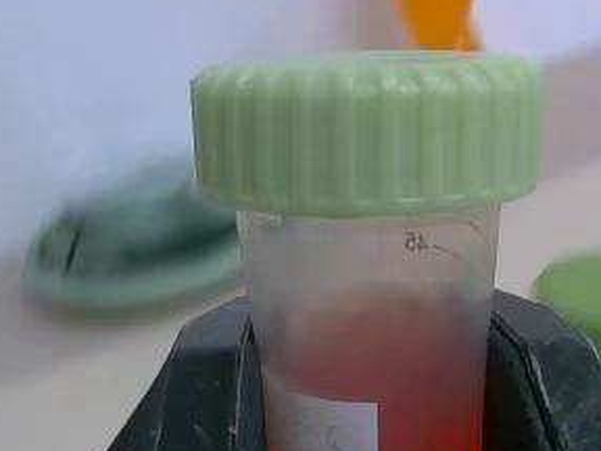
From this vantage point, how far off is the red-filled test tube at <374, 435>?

0.077 metres

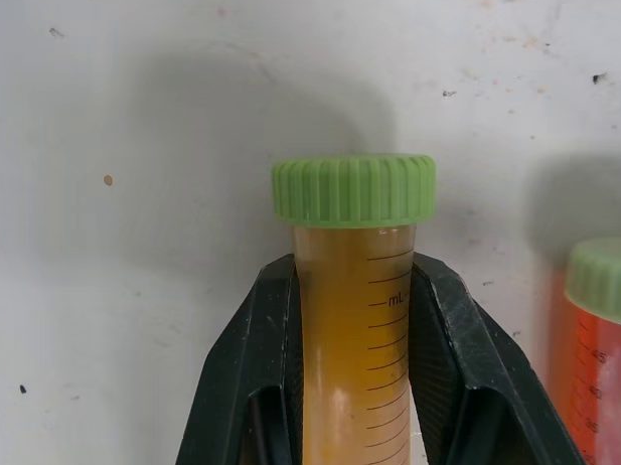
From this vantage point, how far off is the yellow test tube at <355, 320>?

0.081 metres

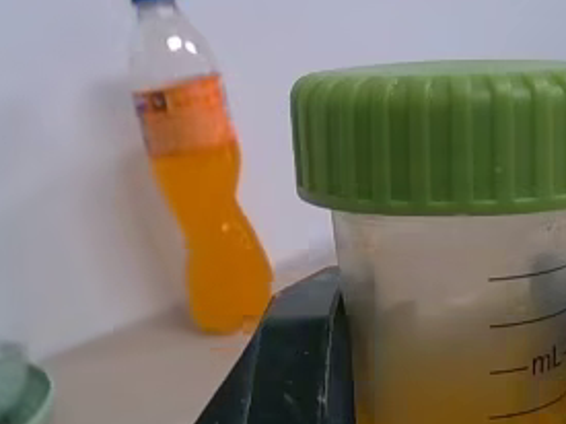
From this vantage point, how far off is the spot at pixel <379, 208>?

0.075 metres

